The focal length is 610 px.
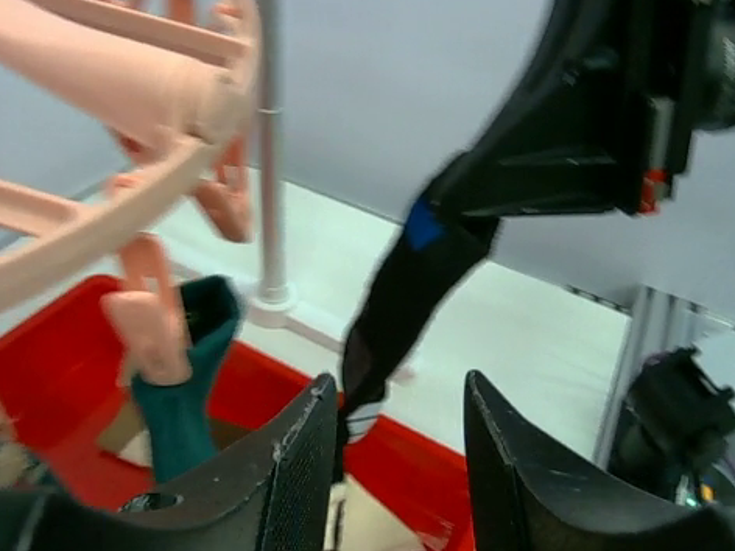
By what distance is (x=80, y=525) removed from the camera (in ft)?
0.130

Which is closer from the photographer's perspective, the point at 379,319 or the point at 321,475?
the point at 321,475

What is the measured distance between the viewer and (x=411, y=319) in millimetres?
311

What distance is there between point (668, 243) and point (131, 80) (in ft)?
2.420

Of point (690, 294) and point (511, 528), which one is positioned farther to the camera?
point (690, 294)

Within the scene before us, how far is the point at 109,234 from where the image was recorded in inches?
6.99

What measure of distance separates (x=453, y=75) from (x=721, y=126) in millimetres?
555

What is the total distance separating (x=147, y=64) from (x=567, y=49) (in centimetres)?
15.9

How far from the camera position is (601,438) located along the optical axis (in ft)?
2.010

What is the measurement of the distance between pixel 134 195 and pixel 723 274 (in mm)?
781

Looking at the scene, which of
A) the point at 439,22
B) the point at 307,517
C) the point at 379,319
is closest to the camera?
the point at 307,517

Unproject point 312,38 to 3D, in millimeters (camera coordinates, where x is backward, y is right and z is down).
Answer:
(-838, -73, -317)

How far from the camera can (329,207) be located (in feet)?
2.859

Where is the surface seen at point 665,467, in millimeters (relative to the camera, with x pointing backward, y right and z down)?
(-514, 263, 170)

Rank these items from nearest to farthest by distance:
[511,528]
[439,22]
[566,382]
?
[511,528]
[566,382]
[439,22]

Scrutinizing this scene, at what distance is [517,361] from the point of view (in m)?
0.685

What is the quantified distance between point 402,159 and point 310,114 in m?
0.152

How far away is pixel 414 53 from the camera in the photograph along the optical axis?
30.80 inches

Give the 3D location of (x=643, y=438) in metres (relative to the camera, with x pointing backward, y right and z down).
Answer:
(-0.526, 0.248, 0.146)

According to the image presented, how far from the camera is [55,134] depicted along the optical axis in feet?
2.566

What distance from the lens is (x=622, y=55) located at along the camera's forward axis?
9.28 inches

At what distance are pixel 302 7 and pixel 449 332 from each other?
466 millimetres
